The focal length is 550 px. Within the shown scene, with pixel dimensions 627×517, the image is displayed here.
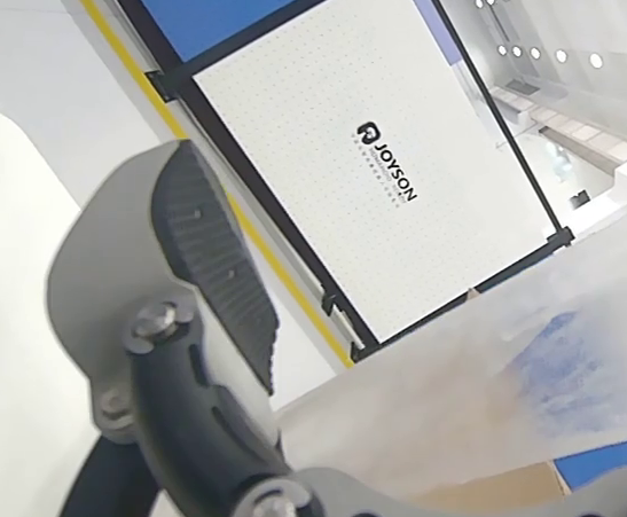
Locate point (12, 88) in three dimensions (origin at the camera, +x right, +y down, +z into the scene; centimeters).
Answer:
(-75.7, -43.6, 157.2)

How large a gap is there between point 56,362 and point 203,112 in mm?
2094

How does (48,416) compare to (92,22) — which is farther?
(92,22)

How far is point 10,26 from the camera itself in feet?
5.514

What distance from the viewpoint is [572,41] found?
12.098 meters

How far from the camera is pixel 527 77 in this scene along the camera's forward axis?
12611mm

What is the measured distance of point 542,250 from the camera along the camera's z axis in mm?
2444

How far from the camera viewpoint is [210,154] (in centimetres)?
243.3

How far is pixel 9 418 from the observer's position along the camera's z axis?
1.242 ft

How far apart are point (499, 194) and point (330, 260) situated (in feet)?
2.683

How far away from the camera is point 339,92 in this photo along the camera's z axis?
228.0cm

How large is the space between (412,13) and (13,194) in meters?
1.979

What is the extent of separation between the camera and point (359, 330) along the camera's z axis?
8.888ft

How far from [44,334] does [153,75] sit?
2.073 m

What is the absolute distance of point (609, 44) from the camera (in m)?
11.053

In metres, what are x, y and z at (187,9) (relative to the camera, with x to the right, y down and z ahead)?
(-0.508, -0.974, 2.227)

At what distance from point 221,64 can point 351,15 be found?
56.1cm

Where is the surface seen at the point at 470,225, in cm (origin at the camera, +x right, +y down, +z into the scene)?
(69.4, -13.6, 243.7)

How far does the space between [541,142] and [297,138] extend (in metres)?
11.478
